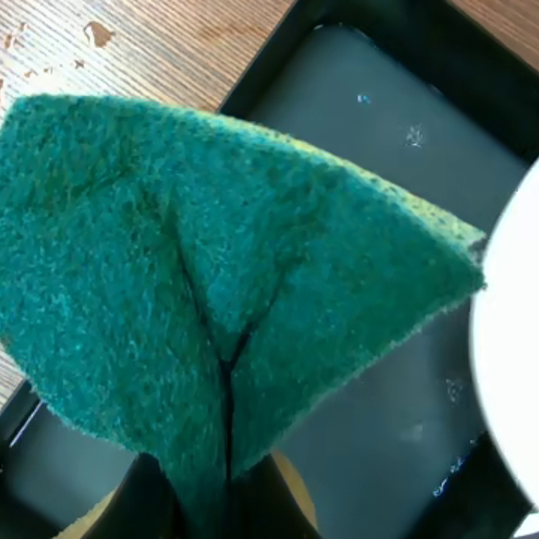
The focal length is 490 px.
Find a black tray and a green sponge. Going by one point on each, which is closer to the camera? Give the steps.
Black tray: at (413, 98), depth ≈ 21.7 cm
Green sponge: at (211, 267), depth ≈ 7.4 cm
Compare the depths: 7.4 < 21.7
Answer: green sponge
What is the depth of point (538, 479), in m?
0.186
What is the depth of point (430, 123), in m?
0.218
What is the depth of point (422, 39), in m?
0.195
